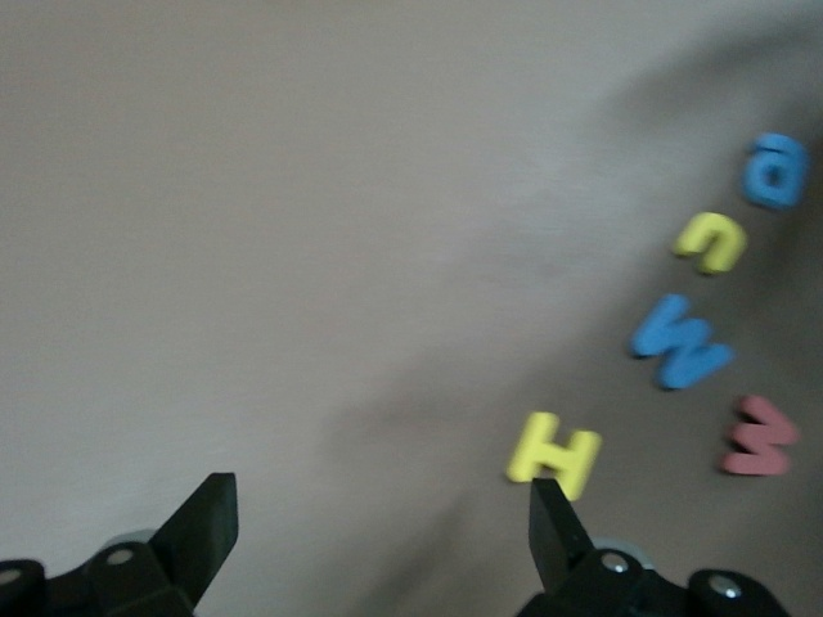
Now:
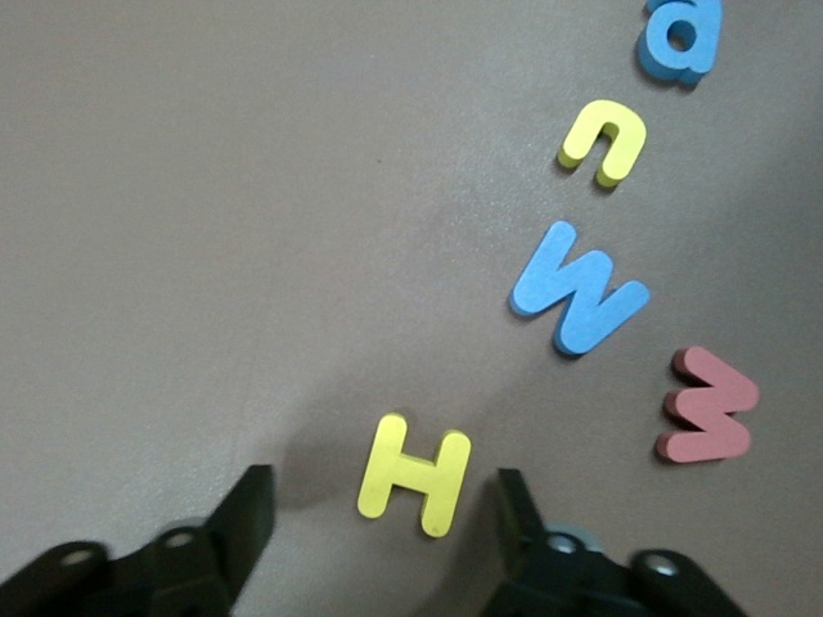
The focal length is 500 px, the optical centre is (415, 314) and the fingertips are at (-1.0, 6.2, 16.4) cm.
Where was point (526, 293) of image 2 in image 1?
[643, 342]
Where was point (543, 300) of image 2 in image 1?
[656, 348]
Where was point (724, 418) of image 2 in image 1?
[771, 447]
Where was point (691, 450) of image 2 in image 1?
[743, 466]
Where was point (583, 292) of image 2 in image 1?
[686, 346]
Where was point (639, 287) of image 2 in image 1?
[728, 348]
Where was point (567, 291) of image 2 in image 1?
[675, 344]
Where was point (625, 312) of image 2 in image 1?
[714, 365]
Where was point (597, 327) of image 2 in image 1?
[692, 371]
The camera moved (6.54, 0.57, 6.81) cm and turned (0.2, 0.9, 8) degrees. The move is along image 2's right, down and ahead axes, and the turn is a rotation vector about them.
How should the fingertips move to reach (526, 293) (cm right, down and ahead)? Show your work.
In image 1: (643, 342)
Lens distortion: small
Corrected for the turn = (643, 342) rotated by (-0.2, -0.9, -8) degrees = (635, 312)
Parallax in x = 635 - 526 = 109 px
Pixels from centre = 635 - 415 = 220 px
Depth = (focal length * move right - pixels from centre * move ahead) / parallax = (500 * 6.54 - 220 * 6.81) / 109 = (3270 - 1498.2) / 109 = 1771.8 / 109 = 16.3 cm
Right of the camera = (x - centre x) * depth / focal length = (526 - 415) * 16.3 / 500 = 3.6 cm
Down from the camera = (y - centre y) * depth / focal length = (293 - 314) * 16.3 / 500 = -0.7 cm
From the fingertips = (right, down, depth) - fingertips = (3.6, -0.7, 16.3) - (-1.0, 6.2, 16.4) = (4.6, -6.9, -0.1) cm
Would the fingertips close on that exact spot? no
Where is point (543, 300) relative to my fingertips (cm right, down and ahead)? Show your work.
In image 1: (656, 348)
Lens distortion: small
Corrected for the turn = (656, 348) rotated by (-0.2, -0.9, -8) degrees = (649, 316)
Parallax in x = 649 - 543 = 106 px
Pixels from centre = 649 - 415 = 234 px
Depth = (focal length * move right - pixels from centre * move ahead) / parallax = (500 * 6.54 - 234 * 6.81) / 106 = (3270 - 1593.54) / 106 = 1676.46 / 106 = 15.8 cm
Right of the camera = (x - centre x) * depth / focal length = (543 - 415) * 15.8 / 500 = 4.0 cm
Down from the camera = (y - centre y) * depth / focal length = (300 - 314) * 15.8 / 500 = -0.4 cm
From the fingertips = (right, down, depth) - fingertips = (4.0, -0.4, 15.8) - (-1.0, 6.2, 16.4) = (5.0, -6.6, -0.6) cm
Would the fingertips close on that exact spot? no
